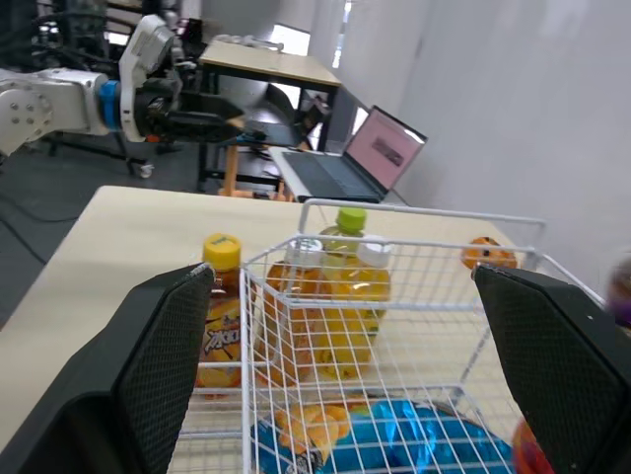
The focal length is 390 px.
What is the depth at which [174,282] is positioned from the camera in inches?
3.09

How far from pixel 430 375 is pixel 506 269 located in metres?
0.367

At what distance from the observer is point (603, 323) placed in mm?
67

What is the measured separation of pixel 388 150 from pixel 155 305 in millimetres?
1161

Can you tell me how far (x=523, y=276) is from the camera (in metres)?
0.085

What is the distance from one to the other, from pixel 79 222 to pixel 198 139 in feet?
1.027

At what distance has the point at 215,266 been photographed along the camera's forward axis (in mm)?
306

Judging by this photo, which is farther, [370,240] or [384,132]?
[384,132]

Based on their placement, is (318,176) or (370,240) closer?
(370,240)

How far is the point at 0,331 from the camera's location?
40.3cm

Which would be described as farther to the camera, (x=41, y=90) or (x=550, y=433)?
(x=41, y=90)

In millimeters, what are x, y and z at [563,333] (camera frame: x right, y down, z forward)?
(44, 17, 68)

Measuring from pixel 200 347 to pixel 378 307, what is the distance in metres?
0.221

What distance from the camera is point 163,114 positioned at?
38.7 cm

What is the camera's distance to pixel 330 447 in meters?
0.254

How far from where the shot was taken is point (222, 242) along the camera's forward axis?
12.24 inches

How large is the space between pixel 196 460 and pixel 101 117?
0.344 meters

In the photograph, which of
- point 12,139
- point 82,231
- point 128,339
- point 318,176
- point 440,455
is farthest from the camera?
point 318,176

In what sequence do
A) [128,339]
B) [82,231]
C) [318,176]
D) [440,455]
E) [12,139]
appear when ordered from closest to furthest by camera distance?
[128,339] < [440,455] < [12,139] < [82,231] < [318,176]

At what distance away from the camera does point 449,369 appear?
0.435 m

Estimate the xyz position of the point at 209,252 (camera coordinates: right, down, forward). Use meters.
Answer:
(-0.085, 0.010, 0.303)

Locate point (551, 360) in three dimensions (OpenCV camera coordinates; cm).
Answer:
(4.4, 2.3, 7.1)

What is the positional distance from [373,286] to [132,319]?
28.7 cm
